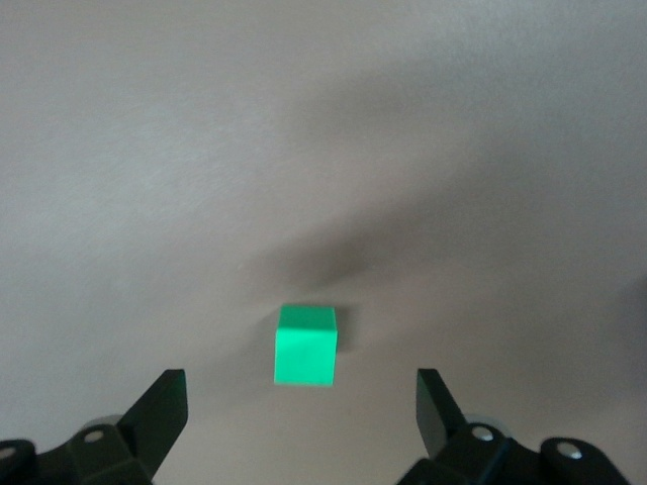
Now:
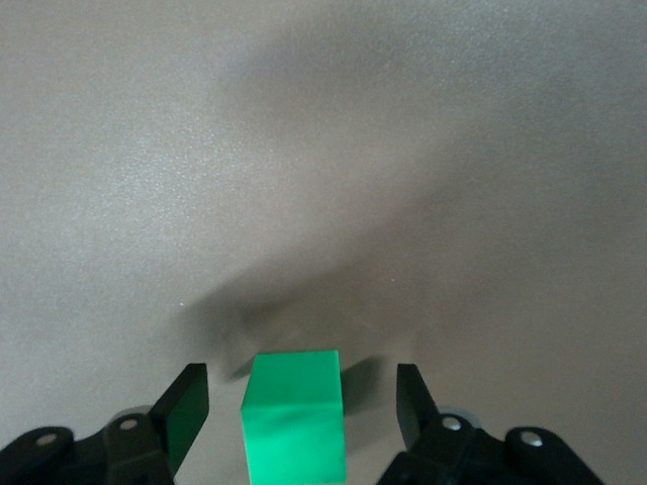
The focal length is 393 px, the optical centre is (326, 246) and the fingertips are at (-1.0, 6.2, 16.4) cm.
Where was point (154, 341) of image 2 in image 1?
[216, 290]
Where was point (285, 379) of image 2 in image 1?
[303, 321]
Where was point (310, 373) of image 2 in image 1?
[319, 319]
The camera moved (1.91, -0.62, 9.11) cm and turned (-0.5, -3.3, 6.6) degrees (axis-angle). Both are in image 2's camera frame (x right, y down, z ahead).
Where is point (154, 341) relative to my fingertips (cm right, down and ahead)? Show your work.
In image 1: (216, 290)
Lens distortion: small
With the camera's turn undone = (216, 290) rotated by (0.5, 3.3, -6.6) degrees = (246, 297)
Parallax in x = 246 - 154 = 92 px
Pixels from centre = 246 - 326 = -80 px
Depth = (focal length * move right - pixels from centre * move ahead) / parallax = (393 * 1.91 - (-80) * 9.11) / 92 = (750.63 - (-728.8)) / 92 = 1479.43 / 92 = 16.1 cm
Right of the camera = (x - centre x) * depth / focal length = (154 - 326) * 16.1 / 393 = -7.0 cm
Down from the camera = (y - centre y) * depth / focal length = (341 - 246) * 16.1 / 393 = 3.9 cm
Offset = (right, down, depth) - fingertips = (-7.0, 3.9, 16.1) - (-1.0, 6.2, 16.4) = (-6.0, -2.3, -0.3) cm
Between the fingers? no
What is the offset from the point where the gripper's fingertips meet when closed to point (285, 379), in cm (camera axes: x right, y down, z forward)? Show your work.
In image 1: (303, 321)
Lens distortion: small
With the camera's turn undone = (303, 321) rotated by (0.5, 3.3, -6.6) degrees = (334, 318)
Parallax in y = 318 - 379 = -61 px
Pixels from centre = 318 - 246 = 72 px
Depth = (focal length * move down - pixels from centre * move ahead) / parallax = (393 * (-0.62) - 72 * 9.11) / (-61) = (-243.66 - 655.92) / (-61) = -899.58 / (-61) = 14.7 cm
Right of the camera = (x - centre x) * depth / focal length = (285 - 326) * 14.7 / 393 = -1.5 cm
Down from the camera = (y - centre y) * depth / focal length = (379 - 246) * 14.7 / 393 = 5.0 cm
Offset = (right, down, depth) - fingertips = (-1.5, 5.0, 14.7) - (-1.0, 6.2, 16.4) = (-0.5, -1.2, -1.7) cm
Between the fingers? maybe
